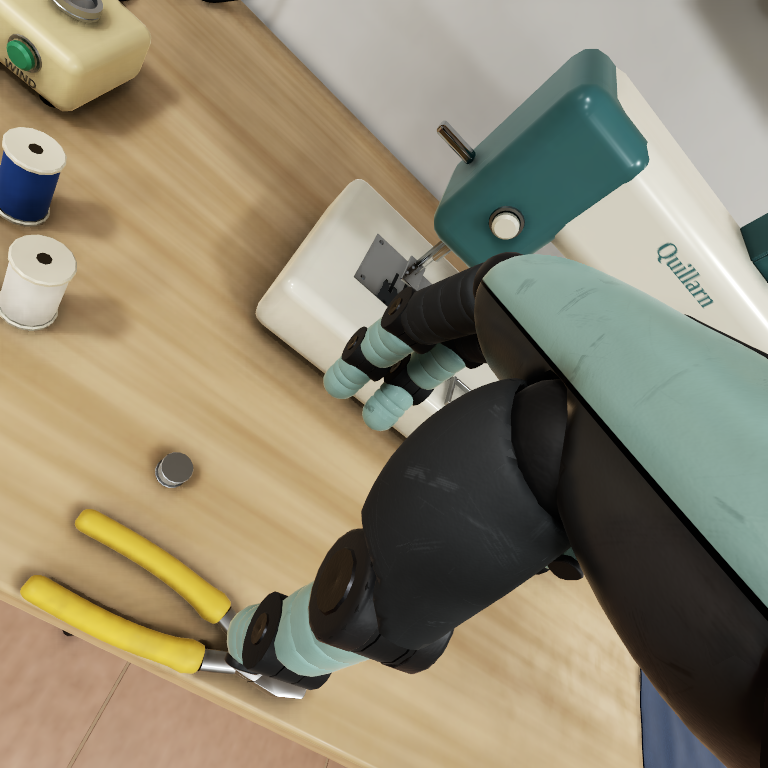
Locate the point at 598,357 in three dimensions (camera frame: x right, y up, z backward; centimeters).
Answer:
(3.0, 0.4, -7.3)

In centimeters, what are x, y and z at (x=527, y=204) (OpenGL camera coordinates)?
(9.2, 11.6, -34.3)

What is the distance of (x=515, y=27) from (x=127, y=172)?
1.422 ft

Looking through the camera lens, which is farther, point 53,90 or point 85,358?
point 53,90

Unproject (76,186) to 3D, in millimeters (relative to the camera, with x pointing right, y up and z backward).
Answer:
(-225, 145, -390)

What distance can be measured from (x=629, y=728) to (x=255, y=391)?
50.2 centimetres

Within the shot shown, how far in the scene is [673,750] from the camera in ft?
1.847

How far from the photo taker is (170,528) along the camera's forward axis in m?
0.335

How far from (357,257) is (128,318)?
186 millimetres

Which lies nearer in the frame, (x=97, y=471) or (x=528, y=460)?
(x=528, y=460)

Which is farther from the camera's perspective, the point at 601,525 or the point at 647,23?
the point at 647,23

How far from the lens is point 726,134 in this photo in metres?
0.587

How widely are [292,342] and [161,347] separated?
100 millimetres

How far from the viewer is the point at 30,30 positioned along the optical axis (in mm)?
358

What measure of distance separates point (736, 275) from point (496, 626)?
34.2 centimetres

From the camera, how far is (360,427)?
471 millimetres

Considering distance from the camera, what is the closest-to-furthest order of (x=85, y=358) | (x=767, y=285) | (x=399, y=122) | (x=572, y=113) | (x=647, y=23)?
(x=572, y=113) < (x=85, y=358) < (x=767, y=285) < (x=647, y=23) < (x=399, y=122)

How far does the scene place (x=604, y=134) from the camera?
303mm

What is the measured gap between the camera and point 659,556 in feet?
0.177

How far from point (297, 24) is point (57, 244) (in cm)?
48.2

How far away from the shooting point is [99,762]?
857mm

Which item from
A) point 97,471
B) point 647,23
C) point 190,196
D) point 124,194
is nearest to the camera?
point 97,471

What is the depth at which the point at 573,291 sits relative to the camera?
0.296ft
